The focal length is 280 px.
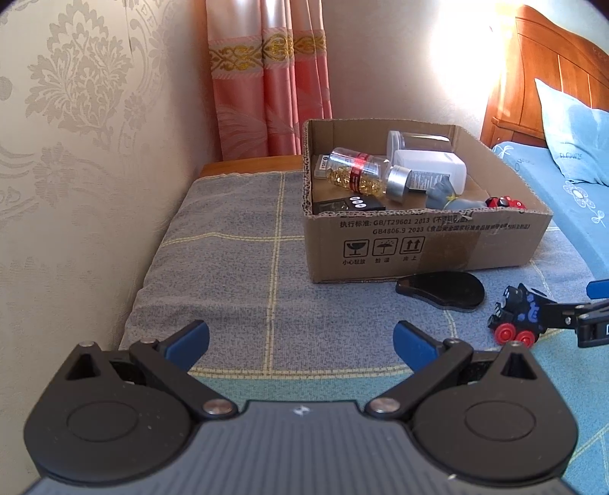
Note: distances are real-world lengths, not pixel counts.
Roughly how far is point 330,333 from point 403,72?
3.494ft

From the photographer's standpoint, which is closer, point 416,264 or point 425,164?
point 416,264

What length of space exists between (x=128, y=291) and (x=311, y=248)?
7.75 inches

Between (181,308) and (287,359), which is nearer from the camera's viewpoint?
(287,359)

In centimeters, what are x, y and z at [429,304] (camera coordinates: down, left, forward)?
(4.4, -11.5, 23.2)

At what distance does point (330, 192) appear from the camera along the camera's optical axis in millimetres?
325

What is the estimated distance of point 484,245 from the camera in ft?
0.730

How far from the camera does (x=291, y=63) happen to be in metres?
0.452

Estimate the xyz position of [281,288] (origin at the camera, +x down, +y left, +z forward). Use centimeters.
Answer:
(2.9, 1.7, 25.4)

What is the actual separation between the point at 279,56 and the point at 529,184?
82.3 centimetres

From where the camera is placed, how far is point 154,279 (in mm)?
260

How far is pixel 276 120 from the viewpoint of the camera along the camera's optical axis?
0.493 meters

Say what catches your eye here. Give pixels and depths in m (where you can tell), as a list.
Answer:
- black remote (348,203): 0.281 m
- capsule bottle (357,173): 0.293 m
- wooden headboard (552,57)
- pink curtain (266,77): 0.437 m
- wallpapered wall (77,152): 0.173 m
- cardboard box (427,243): 0.221 m

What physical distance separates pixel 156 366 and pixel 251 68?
0.485 metres

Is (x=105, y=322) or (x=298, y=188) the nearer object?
(x=105, y=322)

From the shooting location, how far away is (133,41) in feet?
0.693

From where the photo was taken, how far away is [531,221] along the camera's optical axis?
0.659 feet

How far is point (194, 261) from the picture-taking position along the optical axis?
27.2 cm
